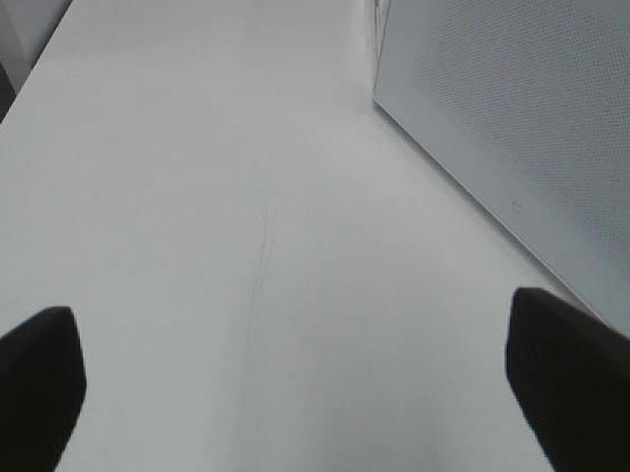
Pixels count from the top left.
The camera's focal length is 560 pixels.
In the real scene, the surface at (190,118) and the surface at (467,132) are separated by 25.3 cm, point to point.
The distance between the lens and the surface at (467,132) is 44.6 cm.
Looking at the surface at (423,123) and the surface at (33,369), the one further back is the surface at (423,123).
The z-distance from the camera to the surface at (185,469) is 34.3 cm.
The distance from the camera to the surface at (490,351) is 39.7 cm.
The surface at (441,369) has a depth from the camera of 38.7 cm.
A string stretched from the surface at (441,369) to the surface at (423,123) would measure 21.5 cm.
